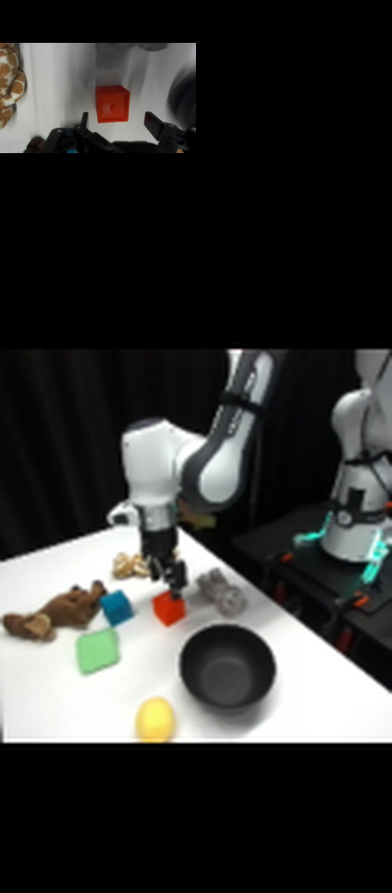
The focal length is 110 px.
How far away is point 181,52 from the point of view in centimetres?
20.5

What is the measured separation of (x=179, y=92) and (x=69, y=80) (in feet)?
0.781

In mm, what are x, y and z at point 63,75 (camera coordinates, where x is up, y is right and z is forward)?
(47, -69, 208)

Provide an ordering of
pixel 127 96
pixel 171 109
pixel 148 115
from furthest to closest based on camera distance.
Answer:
pixel 171 109 > pixel 127 96 > pixel 148 115

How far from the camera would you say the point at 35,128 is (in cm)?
24.3

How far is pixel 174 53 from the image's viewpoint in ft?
0.672

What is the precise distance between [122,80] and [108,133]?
130 millimetres

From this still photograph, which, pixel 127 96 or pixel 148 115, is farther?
pixel 127 96

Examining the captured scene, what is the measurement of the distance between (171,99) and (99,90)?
16.9 cm

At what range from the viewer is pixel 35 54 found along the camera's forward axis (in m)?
0.193

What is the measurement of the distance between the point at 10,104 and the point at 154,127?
23.9cm

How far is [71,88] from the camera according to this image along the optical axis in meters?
0.217

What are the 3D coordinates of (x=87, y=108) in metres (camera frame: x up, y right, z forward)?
(-0.021, -0.025, 0.233)

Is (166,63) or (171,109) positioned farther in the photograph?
(171,109)

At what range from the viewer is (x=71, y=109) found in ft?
0.762

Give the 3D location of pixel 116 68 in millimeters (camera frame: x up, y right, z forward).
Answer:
(61, 35, 209)

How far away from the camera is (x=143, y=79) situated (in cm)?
21.9

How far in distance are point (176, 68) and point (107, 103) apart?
0.164 m

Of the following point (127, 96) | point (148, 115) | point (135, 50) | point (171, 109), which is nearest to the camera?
point (148, 115)

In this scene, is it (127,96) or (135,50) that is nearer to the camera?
(127,96)

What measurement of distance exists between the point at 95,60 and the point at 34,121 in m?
0.188

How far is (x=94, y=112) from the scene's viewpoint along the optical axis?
237 millimetres

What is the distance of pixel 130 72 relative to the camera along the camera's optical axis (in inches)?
8.36
